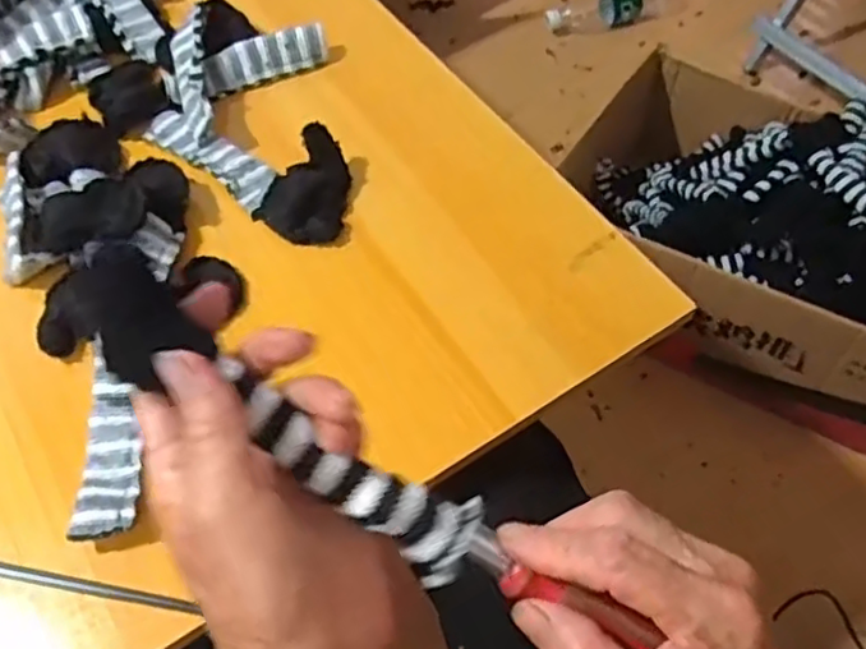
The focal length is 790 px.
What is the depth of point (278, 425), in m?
0.272
